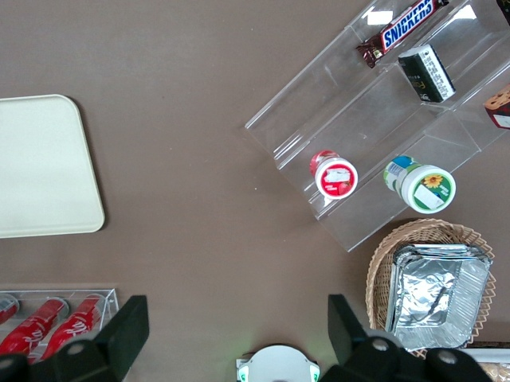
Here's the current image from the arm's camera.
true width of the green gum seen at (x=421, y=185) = 5 centimeters
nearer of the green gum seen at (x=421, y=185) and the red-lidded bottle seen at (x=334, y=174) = the green gum
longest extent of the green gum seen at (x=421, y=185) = 9 centimeters
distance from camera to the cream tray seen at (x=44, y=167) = 58 centimeters
